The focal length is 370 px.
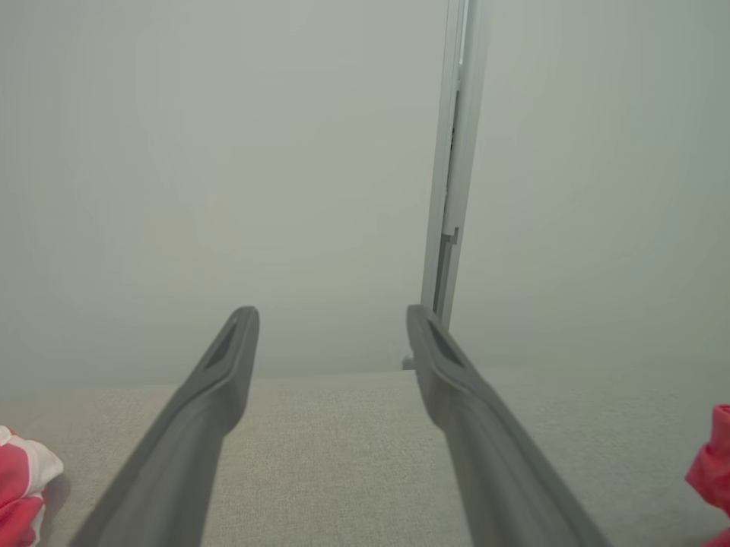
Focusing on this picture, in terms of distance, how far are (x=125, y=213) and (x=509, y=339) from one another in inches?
30.44

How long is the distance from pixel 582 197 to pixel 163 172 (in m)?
0.77

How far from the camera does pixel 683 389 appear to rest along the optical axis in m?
0.46

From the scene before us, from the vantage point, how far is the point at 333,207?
658mm

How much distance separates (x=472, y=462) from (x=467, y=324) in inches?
30.04

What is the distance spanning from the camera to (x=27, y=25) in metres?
0.47

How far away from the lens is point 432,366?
0.09 m

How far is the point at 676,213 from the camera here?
0.81 metres

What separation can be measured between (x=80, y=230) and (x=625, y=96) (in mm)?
983

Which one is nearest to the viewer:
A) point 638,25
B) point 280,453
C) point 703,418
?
point 280,453

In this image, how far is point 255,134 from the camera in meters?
0.59

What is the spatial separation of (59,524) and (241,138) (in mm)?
525

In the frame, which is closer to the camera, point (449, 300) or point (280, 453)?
point (280, 453)

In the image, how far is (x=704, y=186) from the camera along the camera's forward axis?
2.619 feet

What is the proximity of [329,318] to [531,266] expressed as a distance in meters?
0.42

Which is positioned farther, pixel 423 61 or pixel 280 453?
pixel 423 61

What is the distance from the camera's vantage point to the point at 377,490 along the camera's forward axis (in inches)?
10.98

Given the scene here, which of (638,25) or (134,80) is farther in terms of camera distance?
(638,25)

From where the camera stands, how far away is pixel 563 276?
0.81 meters

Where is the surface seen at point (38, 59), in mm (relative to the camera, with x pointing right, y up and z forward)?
(-468, 308, 484)

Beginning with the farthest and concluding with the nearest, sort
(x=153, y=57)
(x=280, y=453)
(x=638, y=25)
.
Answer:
(x=638, y=25)
(x=153, y=57)
(x=280, y=453)

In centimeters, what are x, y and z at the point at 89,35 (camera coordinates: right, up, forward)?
(-39.5, 34.4, 49.3)

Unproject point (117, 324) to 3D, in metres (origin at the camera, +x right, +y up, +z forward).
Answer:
(-0.426, -0.088, 0.621)
